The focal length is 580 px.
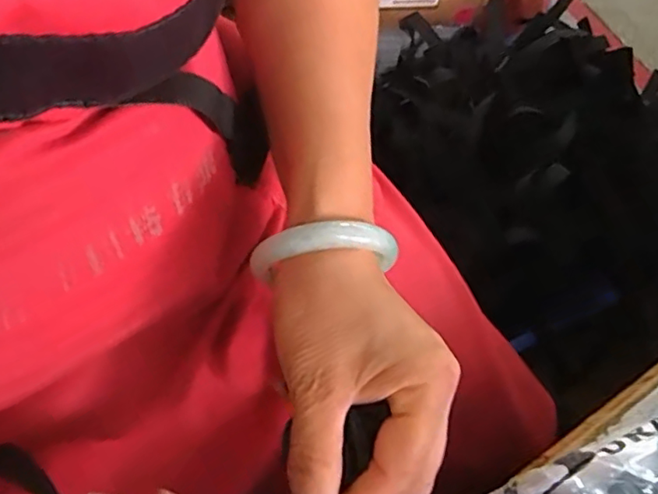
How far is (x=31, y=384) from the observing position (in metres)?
0.241

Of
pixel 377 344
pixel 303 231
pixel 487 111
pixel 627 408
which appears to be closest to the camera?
pixel 377 344

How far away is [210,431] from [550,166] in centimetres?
58.3

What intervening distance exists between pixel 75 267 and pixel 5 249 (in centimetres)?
2.7

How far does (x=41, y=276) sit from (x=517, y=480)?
0.818 feet

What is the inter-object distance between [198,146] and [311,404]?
0.132m

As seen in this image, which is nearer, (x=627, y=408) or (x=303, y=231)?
(x=303, y=231)

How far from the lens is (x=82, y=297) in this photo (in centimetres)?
24.5

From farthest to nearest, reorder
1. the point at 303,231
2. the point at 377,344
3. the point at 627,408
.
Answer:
the point at 627,408
the point at 303,231
the point at 377,344

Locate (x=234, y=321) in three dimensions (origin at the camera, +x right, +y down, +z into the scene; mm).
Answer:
(-54, 43, 333)

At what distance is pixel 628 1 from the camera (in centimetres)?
137.6

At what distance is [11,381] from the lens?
0.772ft

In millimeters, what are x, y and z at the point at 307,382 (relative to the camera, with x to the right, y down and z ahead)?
(-9, 54, 233)

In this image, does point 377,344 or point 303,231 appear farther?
point 303,231

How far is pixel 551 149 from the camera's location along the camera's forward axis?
2.507 ft

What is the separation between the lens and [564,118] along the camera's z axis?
30.97 inches

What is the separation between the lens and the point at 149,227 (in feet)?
0.859

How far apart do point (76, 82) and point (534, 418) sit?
35.4 centimetres

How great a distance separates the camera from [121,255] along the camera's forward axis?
0.254 meters

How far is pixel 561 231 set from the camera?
716 millimetres

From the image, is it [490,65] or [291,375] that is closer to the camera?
[291,375]

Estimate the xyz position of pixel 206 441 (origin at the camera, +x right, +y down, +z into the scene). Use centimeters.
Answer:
(-7.2, 11.5, 34.3)
